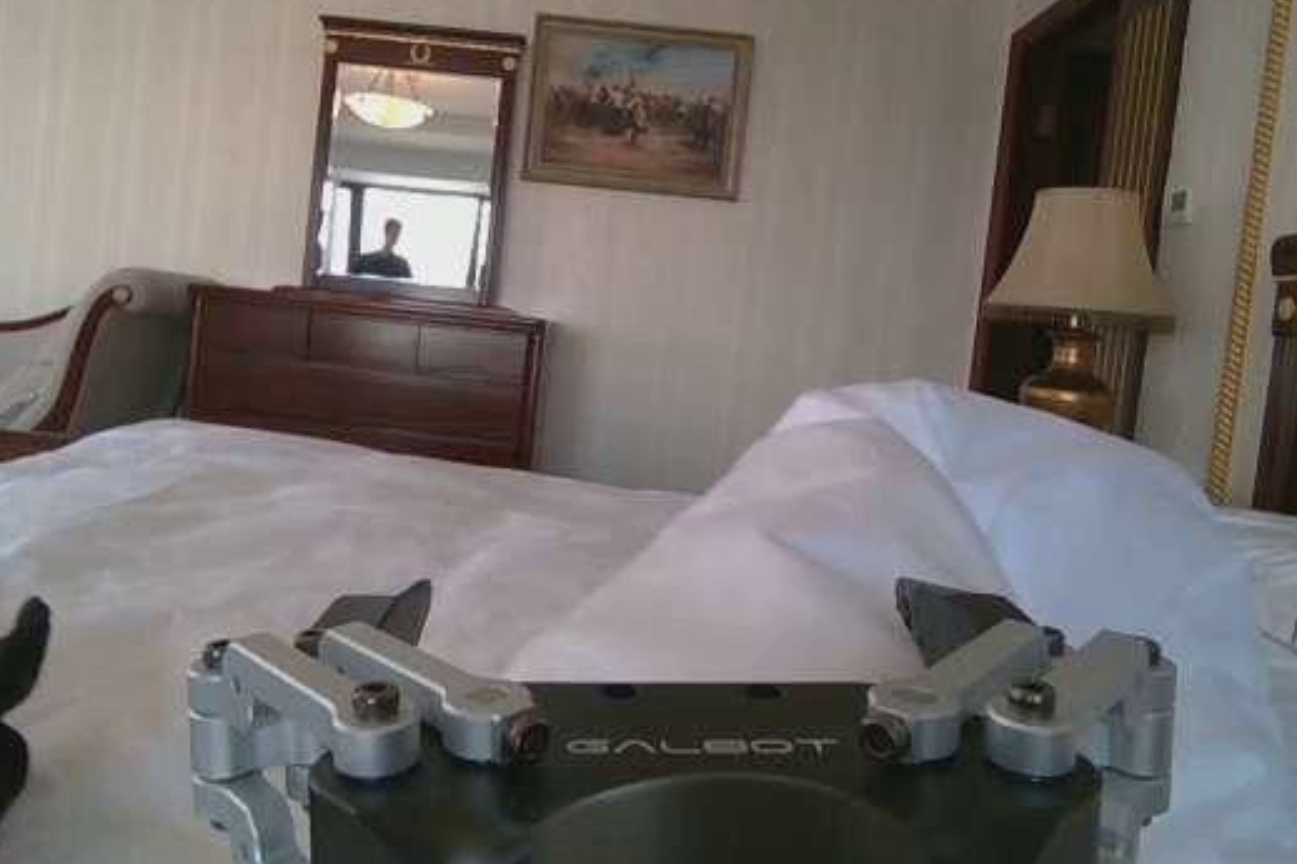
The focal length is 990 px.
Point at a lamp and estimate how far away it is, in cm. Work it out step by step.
Position in the image: (1077, 271)
Endpoints: (1009, 264), (1137, 327)
Span in pixels = sqrt((1137 - 1009)^2 + (327 - 264)^2) = 143 px
Physical span: about 31.7 cm
Depth = focal length * physical span / span in pixels = 990 * 31.7 / 143 = 219.5 cm
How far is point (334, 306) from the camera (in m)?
3.140
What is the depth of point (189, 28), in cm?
357.6
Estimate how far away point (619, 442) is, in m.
3.638
